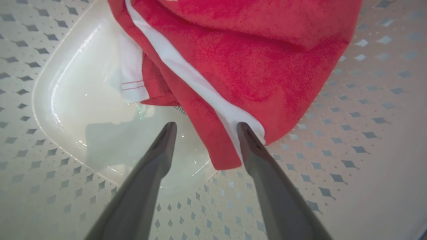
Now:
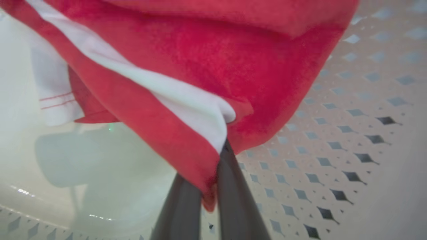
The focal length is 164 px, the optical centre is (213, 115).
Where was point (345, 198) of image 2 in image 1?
[341, 180]
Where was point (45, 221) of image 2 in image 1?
[109, 179]
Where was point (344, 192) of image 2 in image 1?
[341, 176]
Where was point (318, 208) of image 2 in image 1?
[319, 188]
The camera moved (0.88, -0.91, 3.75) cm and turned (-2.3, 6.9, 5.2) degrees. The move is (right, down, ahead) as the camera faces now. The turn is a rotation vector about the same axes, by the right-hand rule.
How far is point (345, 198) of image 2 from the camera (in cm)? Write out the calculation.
Match in image 1: (341, 180)
Lens distortion: small
Corrected for the turn = (341, 180) rotated by (2.3, -6.9, -5.2) degrees = (315, 158)
Shift in y = 158 - 198 = -40 px
Pixels from centre = 158 - 115 = 43 px
Depth = (focal length × move down - pixels from centre × move ahead) / shift = (164 × (-0.91) - 43 × 3.75) / (-40) = (-149.24 - 161.25) / (-40) = -310.49 / (-40) = 7.8 cm
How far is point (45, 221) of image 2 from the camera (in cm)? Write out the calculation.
Match in image 1: (109, 179)
Lens distortion: too large to triangulate
Depth ≈ 11.6 cm
